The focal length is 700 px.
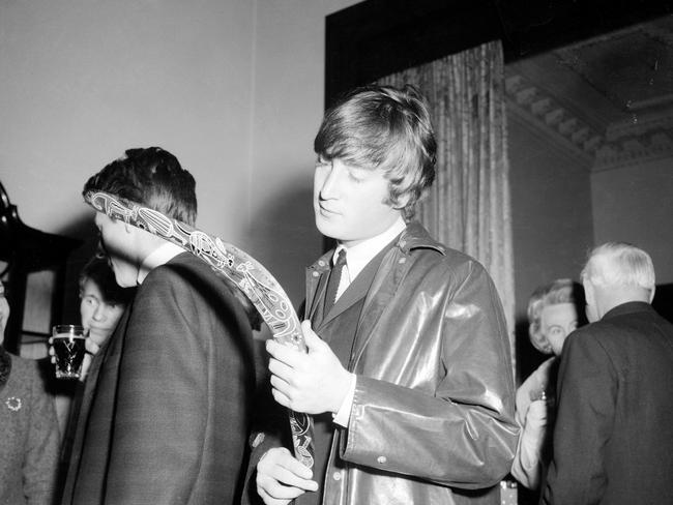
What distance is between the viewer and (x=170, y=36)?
4.17m

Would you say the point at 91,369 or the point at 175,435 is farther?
the point at 91,369

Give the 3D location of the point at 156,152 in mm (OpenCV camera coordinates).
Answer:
(-475, -264, 1849)

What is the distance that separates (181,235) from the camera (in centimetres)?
115

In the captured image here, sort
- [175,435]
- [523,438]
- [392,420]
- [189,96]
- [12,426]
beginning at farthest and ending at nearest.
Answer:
[189,96], [523,438], [12,426], [175,435], [392,420]

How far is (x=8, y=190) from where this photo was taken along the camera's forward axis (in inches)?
126

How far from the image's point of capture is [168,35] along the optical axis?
4.15 m

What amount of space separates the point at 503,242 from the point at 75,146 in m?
2.29

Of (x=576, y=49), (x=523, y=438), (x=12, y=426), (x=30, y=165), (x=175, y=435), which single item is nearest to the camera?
(x=175, y=435)

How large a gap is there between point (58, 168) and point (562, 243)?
14.8 ft

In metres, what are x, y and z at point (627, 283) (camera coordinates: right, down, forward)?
(1.04, 0.11, 2.49)

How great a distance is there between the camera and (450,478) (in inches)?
43.7

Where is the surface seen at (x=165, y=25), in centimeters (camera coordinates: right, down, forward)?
(-101, -135, 414)

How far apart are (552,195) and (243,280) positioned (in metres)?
5.64

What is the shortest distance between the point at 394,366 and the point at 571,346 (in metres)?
1.28

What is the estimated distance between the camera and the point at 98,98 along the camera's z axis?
3.65 metres

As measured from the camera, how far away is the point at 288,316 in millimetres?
1108

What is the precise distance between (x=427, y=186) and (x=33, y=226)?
96.5 inches

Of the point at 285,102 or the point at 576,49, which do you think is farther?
the point at 576,49

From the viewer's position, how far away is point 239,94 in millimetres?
4656

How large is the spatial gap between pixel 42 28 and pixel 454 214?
2.36 metres

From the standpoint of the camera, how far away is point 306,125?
446 cm
